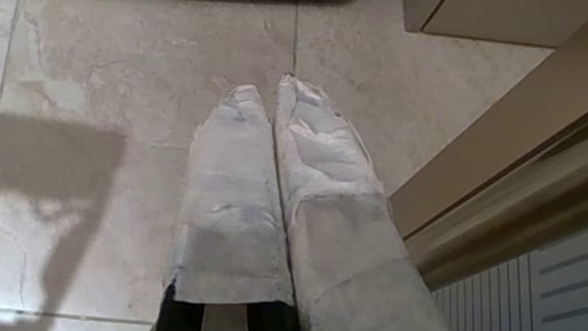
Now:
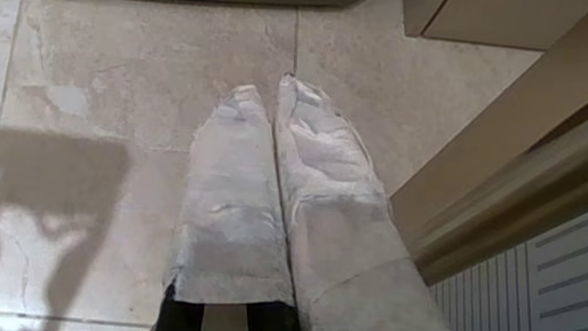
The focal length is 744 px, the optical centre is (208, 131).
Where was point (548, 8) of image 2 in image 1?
[549, 5]
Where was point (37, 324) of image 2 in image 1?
[34, 321]
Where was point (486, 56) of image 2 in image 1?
[487, 52]
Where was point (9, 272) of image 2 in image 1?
[7, 268]
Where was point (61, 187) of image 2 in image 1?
[59, 183]
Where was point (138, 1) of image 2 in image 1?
out of view
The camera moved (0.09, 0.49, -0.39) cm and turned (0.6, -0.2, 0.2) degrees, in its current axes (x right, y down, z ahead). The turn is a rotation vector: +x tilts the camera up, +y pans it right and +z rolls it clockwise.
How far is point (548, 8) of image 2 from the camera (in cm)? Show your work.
Match in image 1: (549, 5)
Lens distortion: small
With the camera's turn undone = (549, 5) rotated by (-0.6, 0.2, -0.2) degrees = (551, 12)
Disparity in y = 12 - 8 = 4 px, too small to triangulate
Depth ~ 79.7 cm
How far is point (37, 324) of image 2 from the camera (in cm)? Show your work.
Match in image 1: (34, 321)
Lens distortion: small
With the camera's turn undone = (34, 321) rotated by (-0.6, 0.2, -0.2) degrees = (37, 330)
Disparity in y = 330 - 324 = 6 px, too small to triangulate
Depth ~ 74.4 cm
